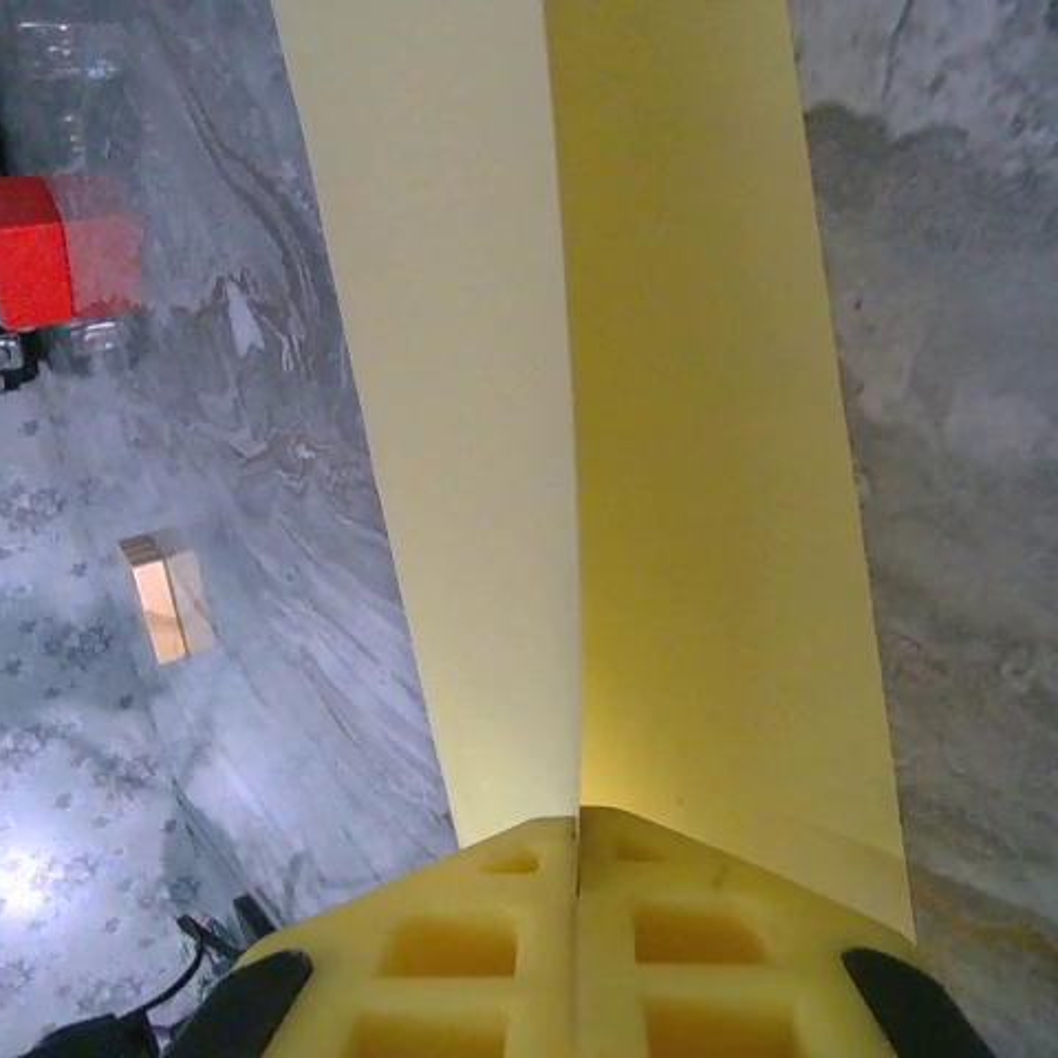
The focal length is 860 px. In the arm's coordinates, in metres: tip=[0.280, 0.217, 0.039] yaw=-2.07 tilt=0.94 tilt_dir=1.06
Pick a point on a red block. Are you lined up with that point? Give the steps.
Red block: at (23, 243)
Spot straight below the gripper: (730, 767)
Error right in the picture ≈ -0.375 m
Error up in the picture ≈ 0.037 m
Picture right, in the arm's axes = (cos(yaw), sin(yaw)) = (cos(-2.07), sin(-2.07)) = (-0.479, -0.878)
Picture up, in the arm's axes = (-sin(yaw), cos(yaw)) = (0.878, -0.479)
Move = error right * picture right + error up * picture up = -0.375 * (-0.479, -0.878) + 0.037 * (0.878, -0.479) = (0.212, 0.312) m
Target = tip + move = (0.280, 0.217) + (0.212, 0.312) = (0.492, 0.529) m
Length of the move = sqrt(0.212^2 + 0.312^2) = 0.377 m
Lined up (within 0.02 m)? 0.377 >= 0.02, so no
